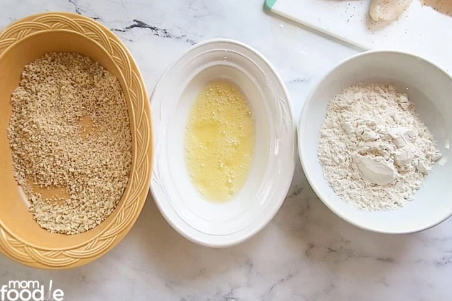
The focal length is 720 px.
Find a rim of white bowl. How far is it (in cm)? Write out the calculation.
Position in the image: (288, 186)
Endpoints: (219, 247), (241, 42)
Apparent size = sqrt((241 - 219)^2 + (247 - 42)^2) = 206 px
True size: about 24.3 cm
Depth = focal length * true size / apparent size = 720 * 24.3 / 206 = 84.9 cm
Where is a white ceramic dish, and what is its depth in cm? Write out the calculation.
Position in the image: (265, 155)
Endpoints: (220, 245), (226, 39)
Apparent size = sqrt((226 - 220)^2 + (245 - 39)^2) = 206 px
True size: about 24.6 cm
Depth = focal length * true size / apparent size = 720 * 24.6 / 206 = 86.0 cm
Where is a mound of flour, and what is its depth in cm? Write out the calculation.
Position in the image: (375, 147)
Endpoints: (355, 85), (394, 207)
Apparent size = sqrt((394 - 355)^2 + (207 - 85)^2) = 128 px
True size: about 15.1 cm
Depth = focal length * true size / apparent size = 720 * 15.1 / 128 = 84.9 cm
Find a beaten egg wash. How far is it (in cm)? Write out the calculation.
Position in the image: (220, 141)
Endpoints: (216, 200), (222, 80)
Apparent size = sqrt((222 - 216)^2 + (200 - 80)^2) = 120 px
True size: about 14.8 cm
Depth = focal length * true size / apparent size = 720 * 14.8 / 120 = 88.8 cm
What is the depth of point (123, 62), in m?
0.816
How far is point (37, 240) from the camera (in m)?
0.817
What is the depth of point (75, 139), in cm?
84.0
